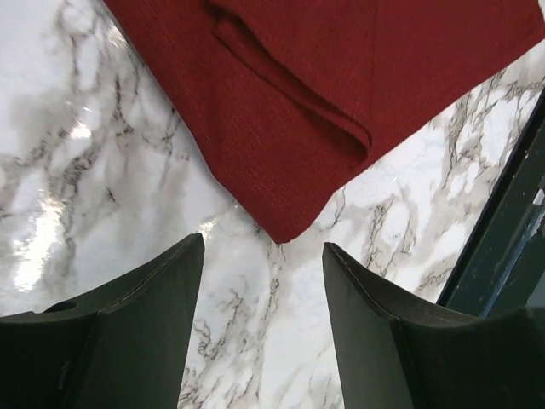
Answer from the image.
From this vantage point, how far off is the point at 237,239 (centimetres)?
20.8 cm
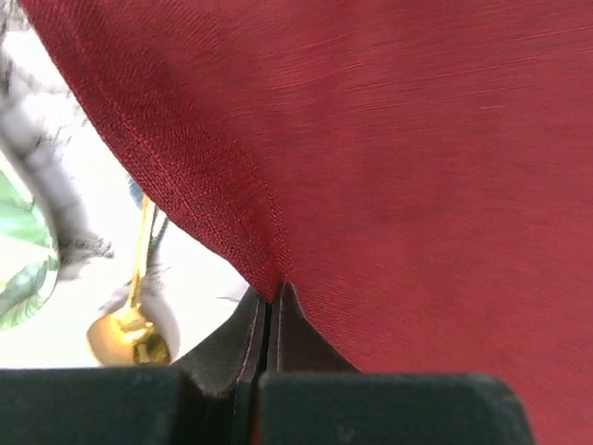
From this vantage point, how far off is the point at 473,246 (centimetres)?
17.0 cm
